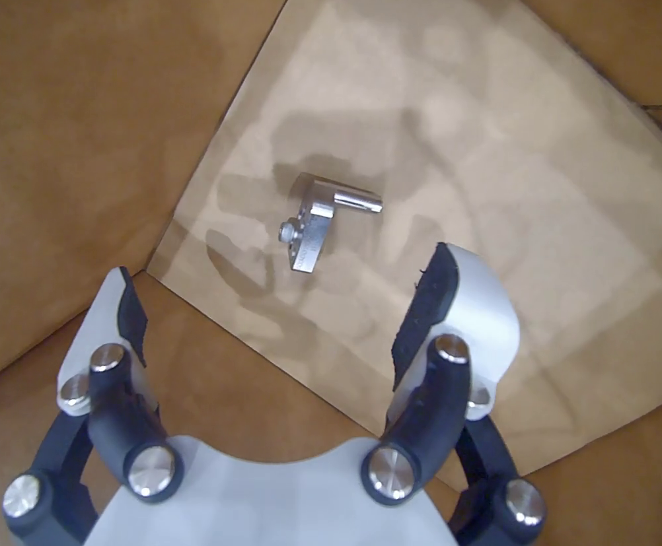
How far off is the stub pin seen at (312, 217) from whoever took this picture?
5.5 inches

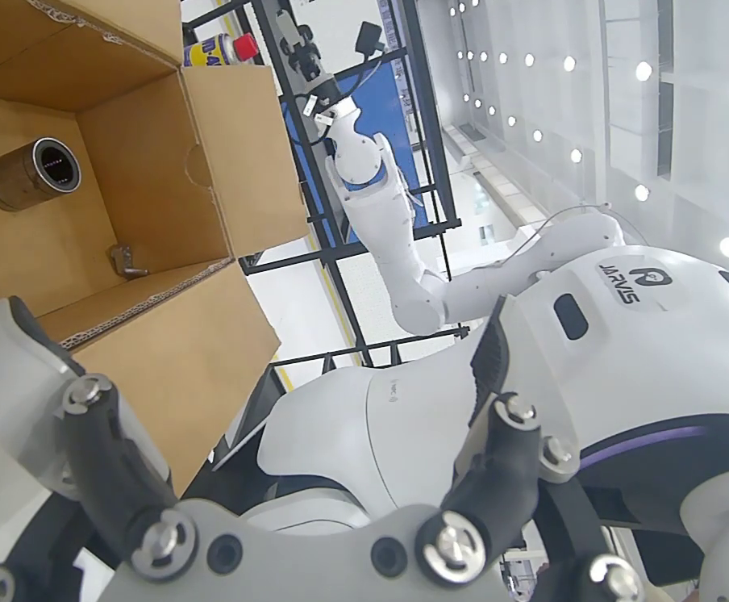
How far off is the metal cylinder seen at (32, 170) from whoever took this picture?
11.0 inches

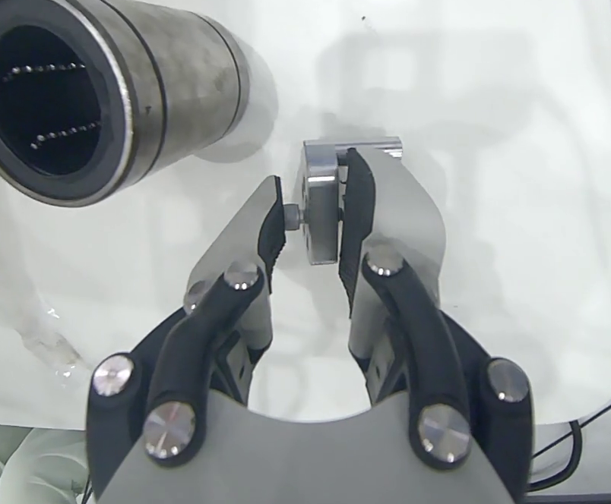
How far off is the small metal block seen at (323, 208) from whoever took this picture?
4.8 inches

